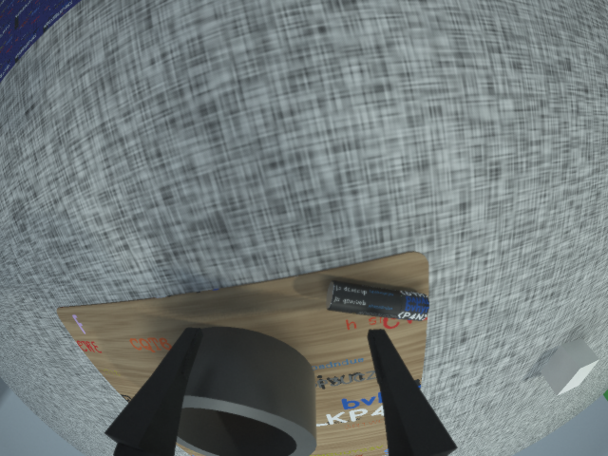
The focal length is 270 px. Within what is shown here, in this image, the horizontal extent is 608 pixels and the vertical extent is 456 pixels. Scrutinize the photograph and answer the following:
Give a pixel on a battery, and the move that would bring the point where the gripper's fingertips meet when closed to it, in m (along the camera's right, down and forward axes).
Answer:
[376, 301], offset (0.042, -0.015, 0.001)

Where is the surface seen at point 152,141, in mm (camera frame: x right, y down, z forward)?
(-67, -39, 103)

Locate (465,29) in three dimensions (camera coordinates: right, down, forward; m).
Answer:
(0.071, -0.087, 0.081)

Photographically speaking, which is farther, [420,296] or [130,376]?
[130,376]

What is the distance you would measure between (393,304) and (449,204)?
53 mm

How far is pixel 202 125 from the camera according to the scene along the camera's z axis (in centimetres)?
10.1

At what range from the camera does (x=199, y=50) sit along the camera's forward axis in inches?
3.49

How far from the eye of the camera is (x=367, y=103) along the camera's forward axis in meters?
0.097

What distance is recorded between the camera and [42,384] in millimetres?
222

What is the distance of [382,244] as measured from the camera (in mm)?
121

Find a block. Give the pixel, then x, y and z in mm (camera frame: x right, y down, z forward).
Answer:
(568, 365), at (256, 133, 145)

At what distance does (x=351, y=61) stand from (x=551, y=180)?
12.9cm

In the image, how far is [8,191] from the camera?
109 millimetres

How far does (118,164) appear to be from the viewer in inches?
4.19

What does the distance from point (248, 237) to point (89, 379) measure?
0.258 m

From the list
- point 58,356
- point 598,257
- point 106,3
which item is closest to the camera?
point 106,3

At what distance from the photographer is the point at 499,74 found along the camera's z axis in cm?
8.8

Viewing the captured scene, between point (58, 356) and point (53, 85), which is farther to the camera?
point (58, 356)

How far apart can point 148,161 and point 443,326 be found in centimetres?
18.4
